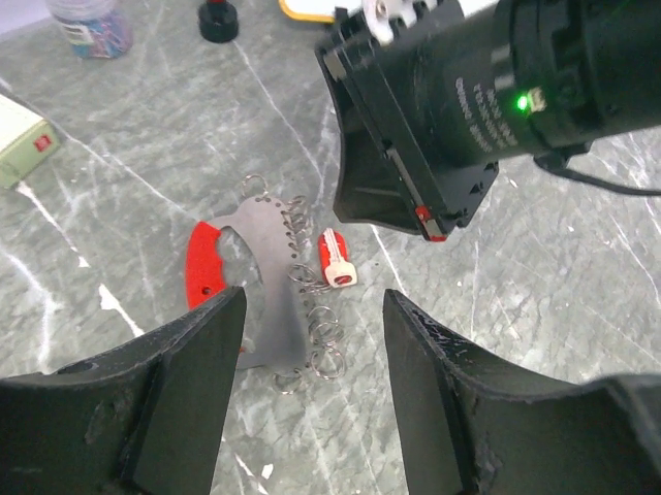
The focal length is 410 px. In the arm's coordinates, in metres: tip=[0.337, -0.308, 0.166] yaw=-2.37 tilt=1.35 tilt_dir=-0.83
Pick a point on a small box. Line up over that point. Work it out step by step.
Small box: at (28, 139)
Spot straight below the gripper: (302, 377)
Offset right in the image ≈ -0.220 m
Offset up in the image ≈ 0.162 m
Image right, in the arm's axes = (cos(yaw), sin(yaw)) = (cos(-2.37), sin(-2.37)) = (-0.717, -0.697)
Image up, in the arm's axes = (-sin(yaw), cos(yaw)) = (0.697, -0.717)
Move = offset right × image right + offset up × image up = -0.220 × (-0.717, -0.697) + 0.162 × (0.697, -0.717) = (0.271, 0.037) m
Target = tip + move = (0.337, -0.308) + (0.271, 0.037) = (0.608, -0.271) m
Distance to move = √(0.271² + 0.037²) = 0.274 m
Already lined up (within 0.02 m)? 0.274 ≥ 0.02, so no
